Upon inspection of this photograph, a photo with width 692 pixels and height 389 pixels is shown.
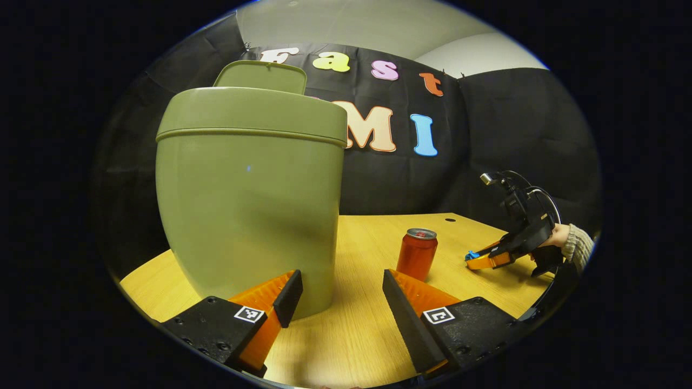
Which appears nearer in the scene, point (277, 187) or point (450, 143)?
point (277, 187)

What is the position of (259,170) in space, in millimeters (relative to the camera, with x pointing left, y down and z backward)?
(69, -23, -123)

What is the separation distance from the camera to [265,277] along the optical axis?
0.139m

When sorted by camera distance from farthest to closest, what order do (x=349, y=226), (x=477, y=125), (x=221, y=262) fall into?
(x=477, y=125) > (x=349, y=226) > (x=221, y=262)

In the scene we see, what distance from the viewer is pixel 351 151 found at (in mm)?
785

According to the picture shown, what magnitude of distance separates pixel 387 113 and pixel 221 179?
2.951ft

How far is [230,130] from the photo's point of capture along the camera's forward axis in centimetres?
10.2

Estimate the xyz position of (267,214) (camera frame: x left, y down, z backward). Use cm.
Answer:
(6.6, 1.7, -13.2)

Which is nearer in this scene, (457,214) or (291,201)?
(291,201)

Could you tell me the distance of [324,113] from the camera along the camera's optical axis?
138mm

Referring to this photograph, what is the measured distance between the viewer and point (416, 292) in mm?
94

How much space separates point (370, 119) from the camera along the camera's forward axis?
2.570 ft

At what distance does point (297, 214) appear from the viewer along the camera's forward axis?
0.145m

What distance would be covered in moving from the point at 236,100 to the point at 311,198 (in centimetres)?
12.1

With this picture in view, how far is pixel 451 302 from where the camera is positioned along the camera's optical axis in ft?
0.233

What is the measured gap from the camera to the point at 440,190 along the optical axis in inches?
34.73

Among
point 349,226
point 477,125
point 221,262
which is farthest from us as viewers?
point 477,125

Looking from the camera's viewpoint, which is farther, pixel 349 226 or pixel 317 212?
pixel 349 226

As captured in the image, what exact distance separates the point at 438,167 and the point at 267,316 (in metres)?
1.020

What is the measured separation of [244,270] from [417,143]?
3.111ft

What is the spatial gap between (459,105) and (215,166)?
4.424 feet

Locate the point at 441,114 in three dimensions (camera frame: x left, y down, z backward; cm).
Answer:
(-60.5, -59.2, -83.5)

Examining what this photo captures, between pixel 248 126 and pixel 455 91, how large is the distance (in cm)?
139.0
